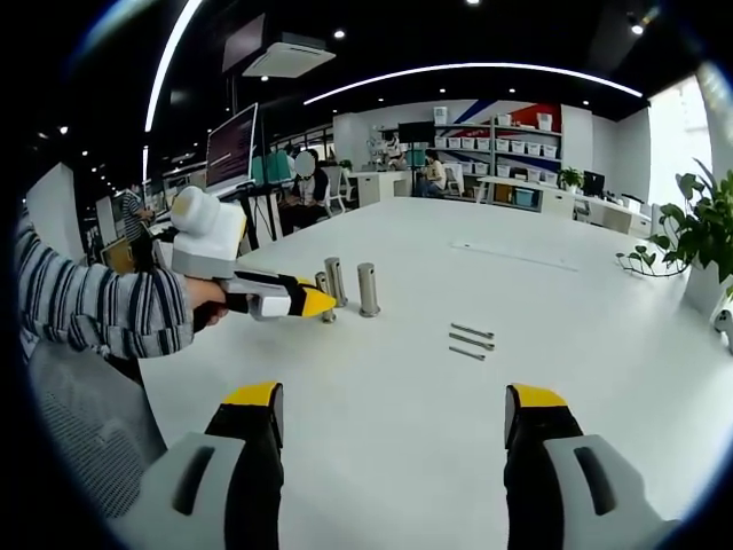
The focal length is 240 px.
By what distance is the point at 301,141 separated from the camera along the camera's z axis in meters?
5.334

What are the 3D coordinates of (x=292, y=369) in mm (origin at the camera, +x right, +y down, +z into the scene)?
(-89, 91, 222)

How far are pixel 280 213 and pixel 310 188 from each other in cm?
44.2

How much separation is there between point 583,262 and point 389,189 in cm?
340.0

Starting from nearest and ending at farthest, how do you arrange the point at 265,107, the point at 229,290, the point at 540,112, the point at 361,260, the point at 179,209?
the point at 179,209 → the point at 229,290 → the point at 361,260 → the point at 265,107 → the point at 540,112

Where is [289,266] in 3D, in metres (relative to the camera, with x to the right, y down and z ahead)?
(-0.182, -0.027, 0.458)

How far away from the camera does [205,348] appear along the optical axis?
242 mm

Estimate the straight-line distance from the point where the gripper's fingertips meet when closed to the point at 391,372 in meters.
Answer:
0.095

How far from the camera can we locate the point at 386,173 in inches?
134.80

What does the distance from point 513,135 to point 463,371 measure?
5447 millimetres

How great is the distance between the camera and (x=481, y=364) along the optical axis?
0.214 meters

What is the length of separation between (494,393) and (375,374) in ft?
0.369

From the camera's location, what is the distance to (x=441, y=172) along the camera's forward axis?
12.486 feet

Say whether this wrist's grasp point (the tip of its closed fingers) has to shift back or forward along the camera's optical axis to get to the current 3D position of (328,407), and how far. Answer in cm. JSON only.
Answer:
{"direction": "forward", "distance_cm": 5.8}

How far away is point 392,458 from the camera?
0.139 meters

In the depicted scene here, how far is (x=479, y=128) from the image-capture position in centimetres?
424.5

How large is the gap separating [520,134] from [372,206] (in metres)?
4.846

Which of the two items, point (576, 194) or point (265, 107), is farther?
point (576, 194)

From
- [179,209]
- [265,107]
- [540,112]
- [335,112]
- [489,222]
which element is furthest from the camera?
[335,112]

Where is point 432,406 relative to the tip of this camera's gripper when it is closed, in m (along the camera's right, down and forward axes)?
(0.039, 0.044, 0.054)

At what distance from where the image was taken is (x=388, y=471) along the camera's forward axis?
130 millimetres

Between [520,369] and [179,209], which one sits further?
[520,369]

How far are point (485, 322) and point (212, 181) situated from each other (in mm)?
915

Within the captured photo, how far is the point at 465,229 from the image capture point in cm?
62.1

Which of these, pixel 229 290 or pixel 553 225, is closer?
pixel 229 290

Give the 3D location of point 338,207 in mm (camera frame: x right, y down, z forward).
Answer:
(-464, -792, 2564)

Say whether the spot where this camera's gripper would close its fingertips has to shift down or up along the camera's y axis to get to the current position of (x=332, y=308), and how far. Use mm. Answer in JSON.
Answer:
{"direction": "up", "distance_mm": 26}
